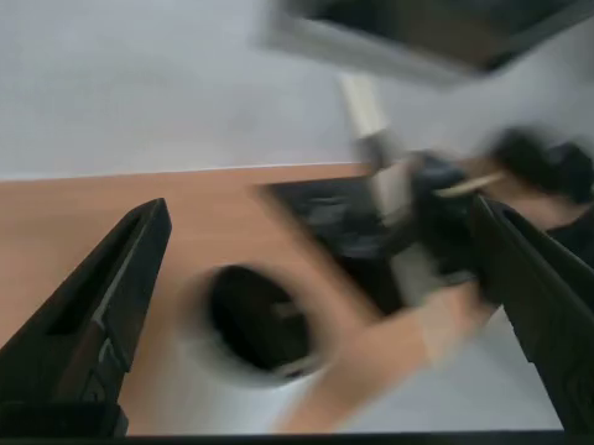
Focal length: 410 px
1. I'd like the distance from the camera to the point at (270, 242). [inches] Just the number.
32.2
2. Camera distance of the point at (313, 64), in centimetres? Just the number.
70.5
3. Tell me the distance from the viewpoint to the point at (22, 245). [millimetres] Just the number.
549
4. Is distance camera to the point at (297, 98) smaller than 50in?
Yep.
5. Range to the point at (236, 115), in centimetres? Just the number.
75.9
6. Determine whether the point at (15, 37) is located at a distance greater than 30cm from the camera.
Yep.
